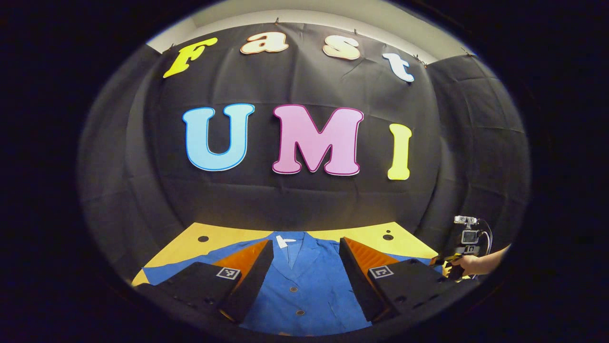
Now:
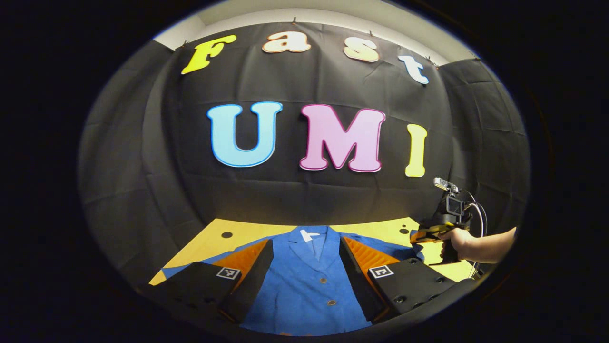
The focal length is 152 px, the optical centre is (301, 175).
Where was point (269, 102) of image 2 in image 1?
[241, 104]
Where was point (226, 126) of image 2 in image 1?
[199, 129]
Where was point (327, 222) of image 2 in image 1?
[304, 228]
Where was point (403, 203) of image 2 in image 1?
[386, 207]
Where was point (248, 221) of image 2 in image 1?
[224, 225]
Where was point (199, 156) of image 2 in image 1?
[175, 160]
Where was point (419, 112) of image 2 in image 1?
[403, 111]
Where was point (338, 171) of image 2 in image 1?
[313, 175]
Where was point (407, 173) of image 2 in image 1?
[390, 176]
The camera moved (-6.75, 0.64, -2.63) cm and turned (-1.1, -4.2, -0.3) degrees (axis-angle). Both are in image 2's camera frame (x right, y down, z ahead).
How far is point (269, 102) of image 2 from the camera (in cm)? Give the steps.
In image 1: (241, 104)
Lens distortion: too large to triangulate
Estimated depth ≈ 55.7 cm
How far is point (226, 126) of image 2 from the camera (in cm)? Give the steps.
In image 1: (199, 129)
Lens distortion: too large to triangulate
Estimated depth ≈ 57.9 cm
